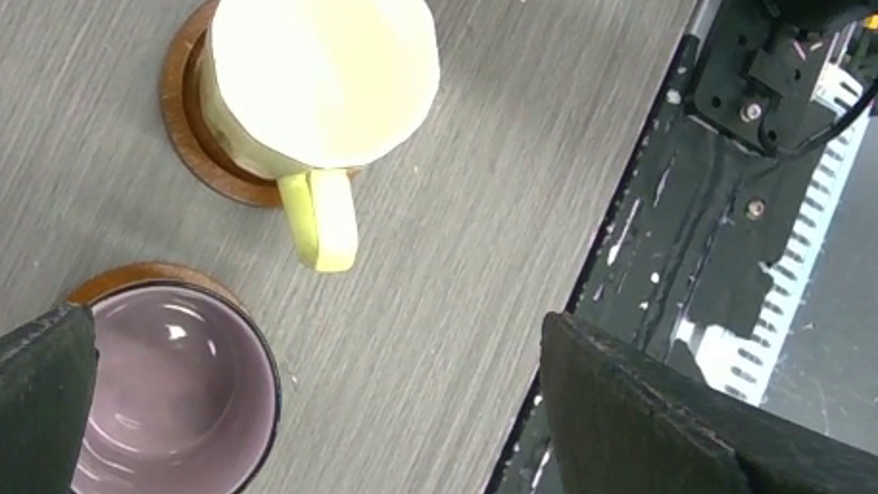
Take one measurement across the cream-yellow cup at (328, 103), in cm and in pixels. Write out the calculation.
Actual size ~ 7.7 cm
Edge pixels: (206, 43), (404, 141)
Apparent size = sqrt((404 - 206)**2 + (141 - 43)**2) = 221 px
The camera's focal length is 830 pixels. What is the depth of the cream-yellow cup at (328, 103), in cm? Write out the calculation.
Distance from the camera = focal length * actual size / apparent size = 830 * 7.7 / 221 = 28.9 cm
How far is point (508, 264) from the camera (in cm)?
43.8
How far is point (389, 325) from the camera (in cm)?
42.2
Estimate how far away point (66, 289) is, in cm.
38.6
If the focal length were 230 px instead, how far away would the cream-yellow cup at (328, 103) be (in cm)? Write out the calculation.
Distance from the camera = focal length * actual size / apparent size = 230 * 7.7 / 221 = 8.0 cm
